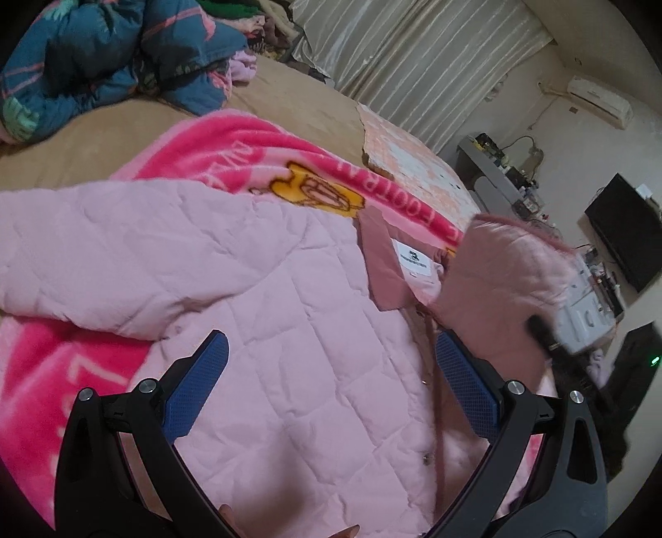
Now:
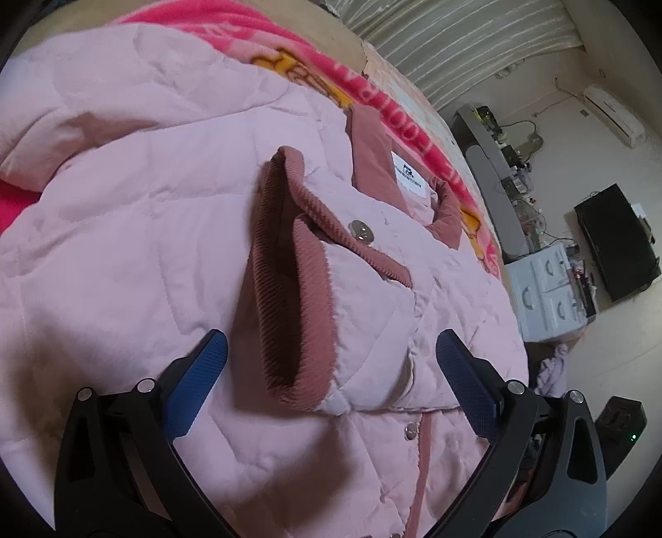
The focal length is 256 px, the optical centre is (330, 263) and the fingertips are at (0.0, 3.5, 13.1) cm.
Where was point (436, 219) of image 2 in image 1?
[442, 290]
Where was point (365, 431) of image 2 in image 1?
[393, 460]
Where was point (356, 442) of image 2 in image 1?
[386, 467]
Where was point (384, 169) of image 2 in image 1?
[392, 270]
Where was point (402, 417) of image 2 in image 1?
[420, 450]
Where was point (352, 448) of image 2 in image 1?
[383, 471]
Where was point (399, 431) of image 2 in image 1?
[420, 459]
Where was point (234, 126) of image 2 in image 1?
[281, 279]
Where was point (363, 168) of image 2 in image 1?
[375, 277]
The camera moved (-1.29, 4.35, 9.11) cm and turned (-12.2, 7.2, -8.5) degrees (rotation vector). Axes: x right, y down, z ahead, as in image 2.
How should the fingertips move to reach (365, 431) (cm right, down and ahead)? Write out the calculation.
In image 1: (393, 460)
Lens distortion: too large to triangulate
Estimated depth ≈ 12.8 cm
Right of the camera ≈ 2.1 cm
Down from the camera ≈ 10.1 cm
Offset = (right, down, depth) - fingertips = (2.1, 10.1, 12.8) - (0.0, 3.5, 13.1) = (2.1, 6.6, -0.3) cm
If I closed now, would that point be between the fingertips? no
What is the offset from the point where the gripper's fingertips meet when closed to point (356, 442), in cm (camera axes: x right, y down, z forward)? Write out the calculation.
In image 1: (386, 467)
Lens distortion: too large to triangulate
Estimated depth ≈ 12.0 cm
Right of the camera ≈ 1.5 cm
Down from the camera ≈ 10.2 cm
Offset = (right, down, depth) - fingertips = (1.5, 10.2, 12.0) - (0.0, 3.5, 13.1) = (1.5, 6.7, -1.1) cm
If I closed now, would that point be between the fingertips? no
